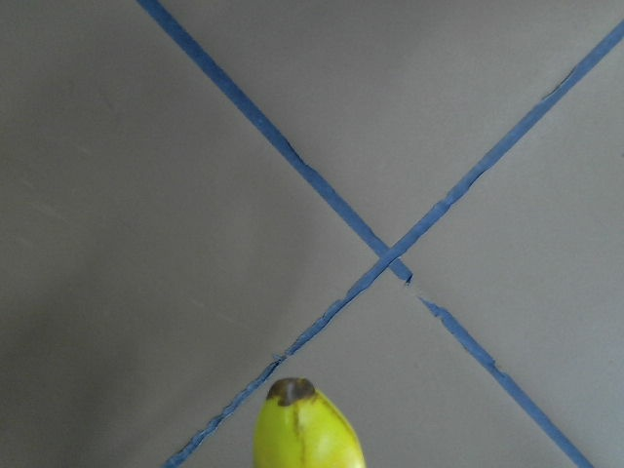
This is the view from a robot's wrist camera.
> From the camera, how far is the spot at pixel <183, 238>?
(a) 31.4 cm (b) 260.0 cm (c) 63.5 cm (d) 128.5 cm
(a)
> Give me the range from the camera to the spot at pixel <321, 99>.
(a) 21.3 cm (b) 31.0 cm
(b)
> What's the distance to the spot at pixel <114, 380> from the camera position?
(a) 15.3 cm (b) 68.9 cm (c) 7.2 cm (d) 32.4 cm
(d)
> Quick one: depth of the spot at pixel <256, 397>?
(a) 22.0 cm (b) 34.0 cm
(b)
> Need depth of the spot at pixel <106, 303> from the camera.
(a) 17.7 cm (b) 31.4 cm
(b)
